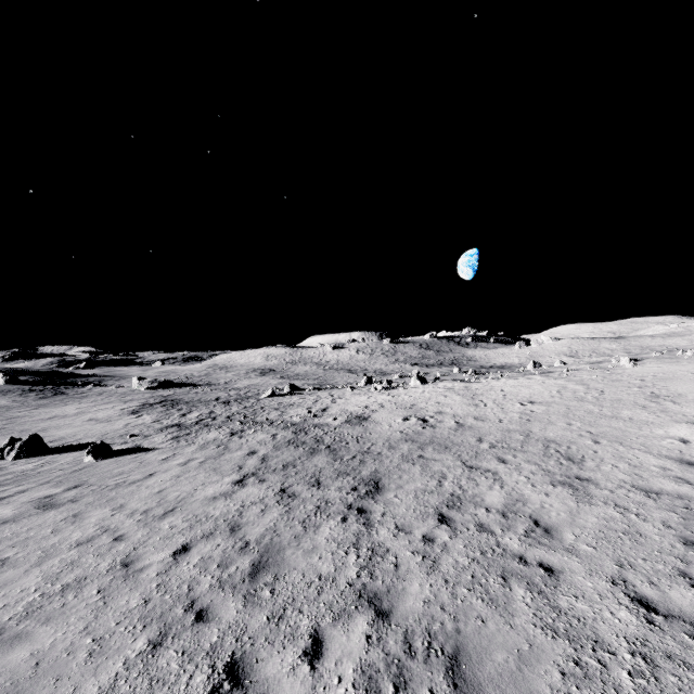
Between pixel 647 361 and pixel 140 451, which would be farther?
pixel 647 361

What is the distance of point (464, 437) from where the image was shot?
45.5 ft

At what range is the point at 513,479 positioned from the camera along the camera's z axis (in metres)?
9.56

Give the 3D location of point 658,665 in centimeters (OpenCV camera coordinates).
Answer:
(373, 380, 415)

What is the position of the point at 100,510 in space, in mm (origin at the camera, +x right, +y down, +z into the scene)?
(-7159, 4736, 10070)

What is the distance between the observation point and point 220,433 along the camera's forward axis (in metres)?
20.2

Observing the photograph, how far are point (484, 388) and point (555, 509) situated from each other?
1673 centimetres

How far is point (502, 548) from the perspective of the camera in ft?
21.9

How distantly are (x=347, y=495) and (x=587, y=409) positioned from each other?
11712 millimetres

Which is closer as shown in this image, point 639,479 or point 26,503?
point 639,479

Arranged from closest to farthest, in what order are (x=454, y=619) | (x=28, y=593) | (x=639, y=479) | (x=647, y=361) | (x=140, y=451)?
(x=454, y=619)
(x=28, y=593)
(x=639, y=479)
(x=140, y=451)
(x=647, y=361)

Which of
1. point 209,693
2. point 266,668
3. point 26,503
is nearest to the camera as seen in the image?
point 209,693

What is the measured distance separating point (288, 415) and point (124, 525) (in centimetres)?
1540

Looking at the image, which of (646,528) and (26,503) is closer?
(646,528)

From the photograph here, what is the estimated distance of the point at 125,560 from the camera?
7.27 meters

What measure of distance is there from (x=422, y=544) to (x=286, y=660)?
10.9 ft

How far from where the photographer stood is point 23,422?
31.4m

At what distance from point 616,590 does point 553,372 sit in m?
22.7

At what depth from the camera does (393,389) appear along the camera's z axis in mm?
32938

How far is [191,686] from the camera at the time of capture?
14.3ft

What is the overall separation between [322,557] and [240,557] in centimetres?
171

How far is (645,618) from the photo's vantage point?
4.79 meters

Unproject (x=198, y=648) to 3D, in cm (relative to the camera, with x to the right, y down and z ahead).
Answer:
(-210, 428, 492)
